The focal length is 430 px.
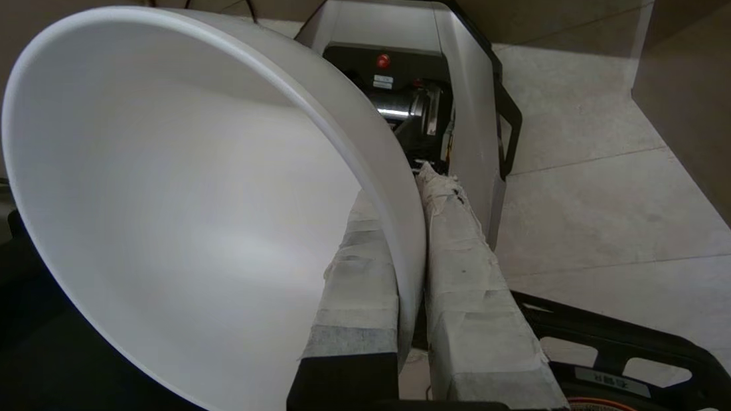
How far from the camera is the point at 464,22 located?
800mm

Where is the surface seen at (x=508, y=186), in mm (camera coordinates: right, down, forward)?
(392, -51, 1160)

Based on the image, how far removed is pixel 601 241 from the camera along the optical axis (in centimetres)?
114.4

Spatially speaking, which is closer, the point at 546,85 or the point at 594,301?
the point at 546,85

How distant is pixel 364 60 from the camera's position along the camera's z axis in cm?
88.6

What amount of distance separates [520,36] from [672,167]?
0.49m

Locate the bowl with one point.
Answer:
[165, 216]

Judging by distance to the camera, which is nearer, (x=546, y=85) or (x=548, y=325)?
(x=548, y=325)

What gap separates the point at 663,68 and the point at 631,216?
447 mm

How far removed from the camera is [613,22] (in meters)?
0.92

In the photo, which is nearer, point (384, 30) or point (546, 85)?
point (384, 30)

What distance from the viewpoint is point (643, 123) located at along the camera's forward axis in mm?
982

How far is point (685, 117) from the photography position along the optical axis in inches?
26.28

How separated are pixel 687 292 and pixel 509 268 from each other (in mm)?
468

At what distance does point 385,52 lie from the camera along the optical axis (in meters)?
0.87

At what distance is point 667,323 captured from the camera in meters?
1.18

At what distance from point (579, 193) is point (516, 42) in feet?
1.39

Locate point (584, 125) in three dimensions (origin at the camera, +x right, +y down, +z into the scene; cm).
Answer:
(53.7, -19.6, 102.8)
